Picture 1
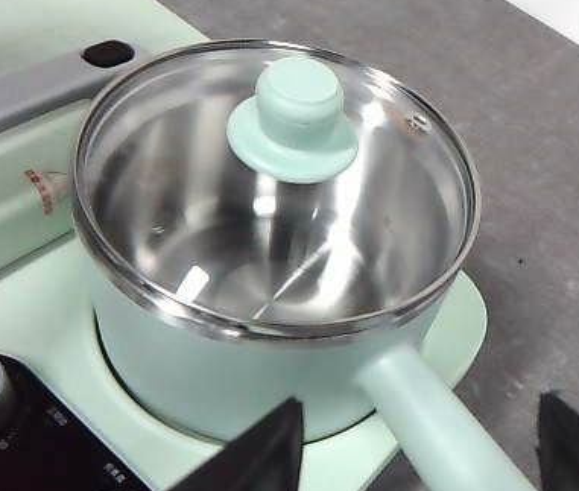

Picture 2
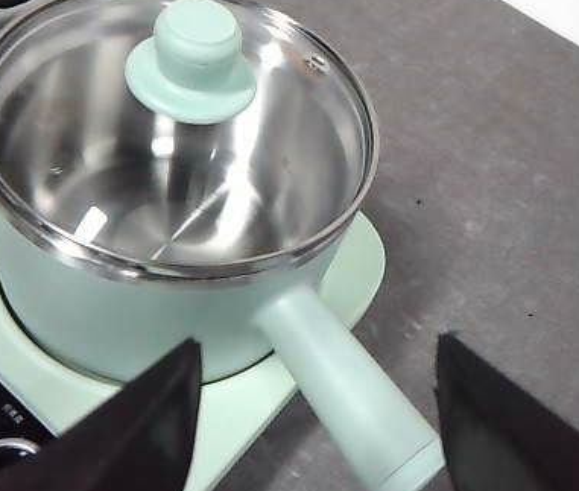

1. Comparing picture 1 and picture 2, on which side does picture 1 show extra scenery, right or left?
left
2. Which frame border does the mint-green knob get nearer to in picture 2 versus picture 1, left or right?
left
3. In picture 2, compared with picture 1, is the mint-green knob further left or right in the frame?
left
